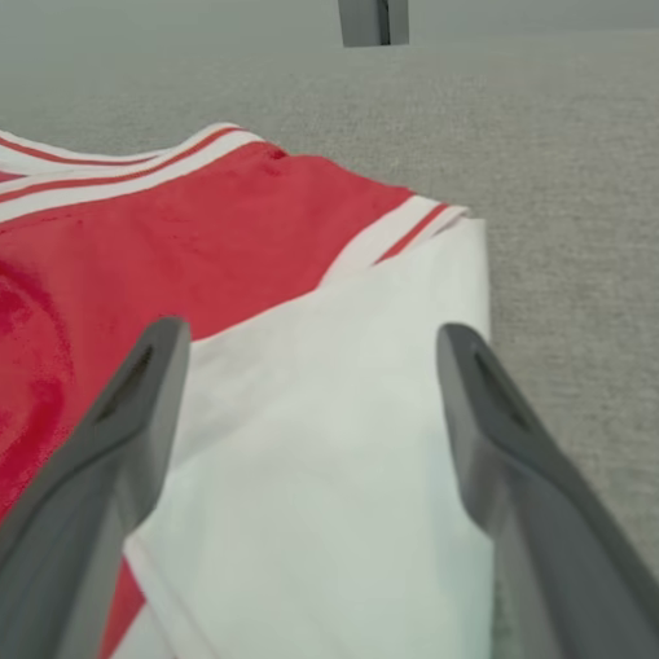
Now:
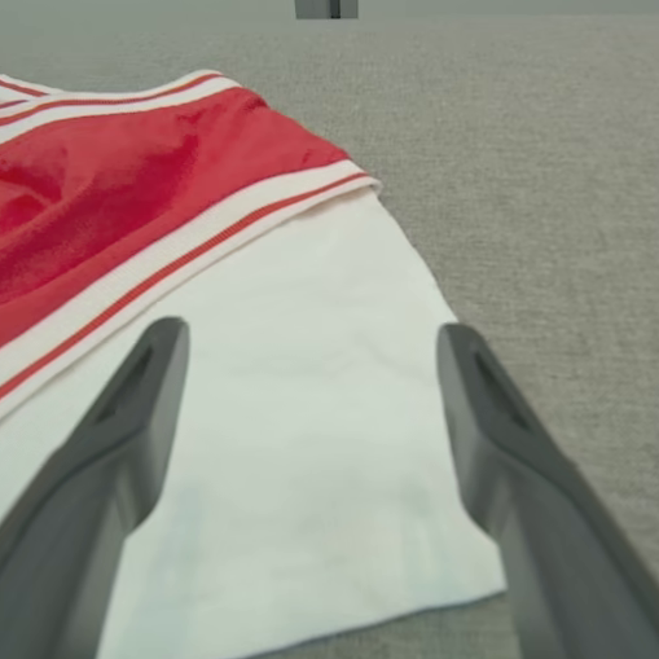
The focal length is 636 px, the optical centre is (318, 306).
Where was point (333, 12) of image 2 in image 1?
[382, 34]
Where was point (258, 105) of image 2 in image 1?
[280, 165]
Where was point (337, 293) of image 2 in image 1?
[362, 438]
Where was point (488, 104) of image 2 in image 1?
[559, 153]
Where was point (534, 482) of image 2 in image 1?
on the gripper
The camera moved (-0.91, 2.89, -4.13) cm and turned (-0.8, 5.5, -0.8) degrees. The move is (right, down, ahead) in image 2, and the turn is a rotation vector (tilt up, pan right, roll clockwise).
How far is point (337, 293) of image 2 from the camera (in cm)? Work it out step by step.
Match in image 1: (362, 438)
Lens distortion: small
Corrected for the turn = (362, 438) rotated by (0.8, -5.5, 0.8) degrees = (299, 429)
Parallax in y = 429 - 293 = 136 px
Pixels from centre = 429 - 306 = 123 px
Depth = (focal length * move down - pixels from centre * move ahead) / parallax = (636 * 2.89 - 123 * (-4.13)) / 136 = (1838.04 - (-507.99)) / 136 = 2346.03 / 136 = 17.3 cm
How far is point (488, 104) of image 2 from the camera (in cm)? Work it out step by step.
Match in image 1: (559, 153)
Lens distortion: small
Corrected for the turn = (559, 153) rotated by (0.8, -5.5, 0.8) degrees = (494, 151)
Parallax in y = 151 - 104 = 47 px
Pixels from centre = 151 - 306 = -155 px
Depth = (focal length * move down - pixels from centre * move ahead) / parallax = (636 * 2.89 - (-155) * (-4.13)) / 47 = (1838.04 - 640.15) / 47 = 1197.89 / 47 = 25.5 cm
